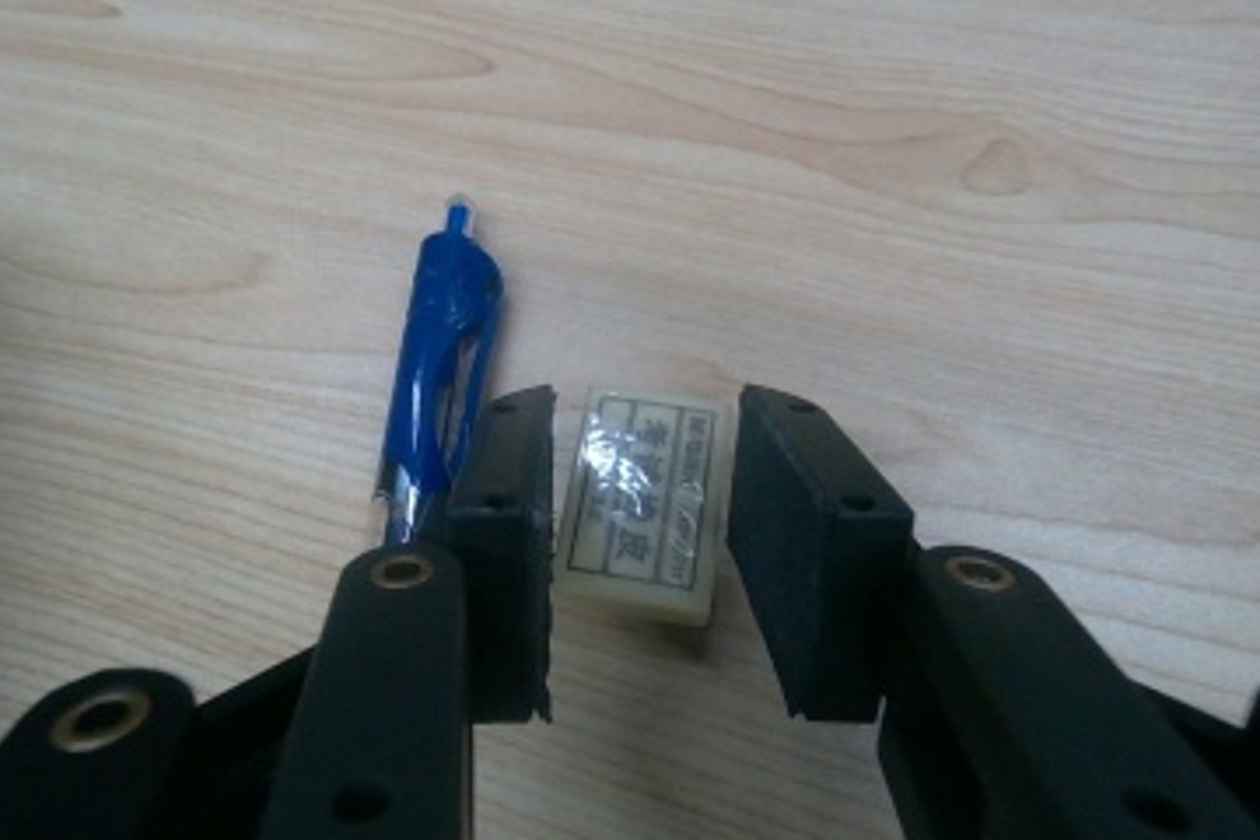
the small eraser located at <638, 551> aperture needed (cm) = 2.2
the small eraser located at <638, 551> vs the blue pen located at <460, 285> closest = small eraser
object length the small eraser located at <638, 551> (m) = 0.032
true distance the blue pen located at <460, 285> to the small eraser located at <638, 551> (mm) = 56
